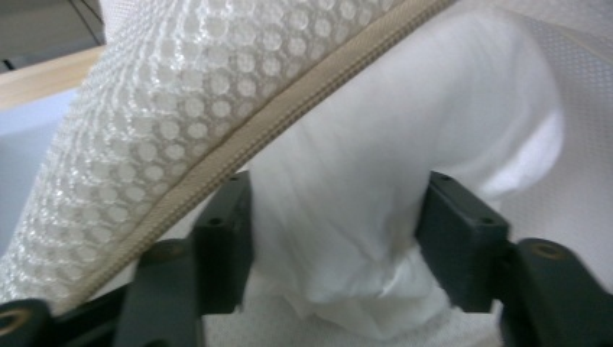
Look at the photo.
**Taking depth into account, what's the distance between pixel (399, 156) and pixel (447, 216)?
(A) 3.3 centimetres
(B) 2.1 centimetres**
B

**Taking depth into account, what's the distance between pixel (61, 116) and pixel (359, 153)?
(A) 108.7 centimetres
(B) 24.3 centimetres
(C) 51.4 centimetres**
B

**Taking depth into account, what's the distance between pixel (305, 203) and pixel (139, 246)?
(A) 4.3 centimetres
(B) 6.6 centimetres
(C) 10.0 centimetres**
A

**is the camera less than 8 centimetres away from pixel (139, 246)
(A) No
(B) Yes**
B

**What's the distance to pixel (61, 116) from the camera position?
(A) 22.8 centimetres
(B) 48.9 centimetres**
A

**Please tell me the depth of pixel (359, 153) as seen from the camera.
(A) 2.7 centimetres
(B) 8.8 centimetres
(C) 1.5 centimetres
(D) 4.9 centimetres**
B

